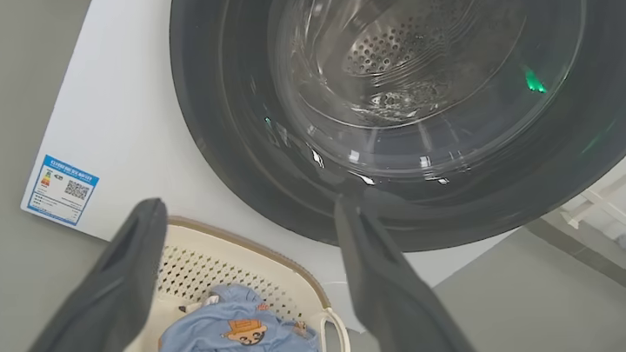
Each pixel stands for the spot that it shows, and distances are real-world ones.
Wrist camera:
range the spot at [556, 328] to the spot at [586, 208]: 60.9 cm
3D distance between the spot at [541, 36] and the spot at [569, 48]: 2.7 cm
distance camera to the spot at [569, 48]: 42.7 cm
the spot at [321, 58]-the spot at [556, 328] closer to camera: the spot at [321, 58]
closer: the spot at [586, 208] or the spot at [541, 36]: the spot at [541, 36]
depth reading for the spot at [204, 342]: 49.3 cm
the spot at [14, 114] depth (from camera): 61.4 cm
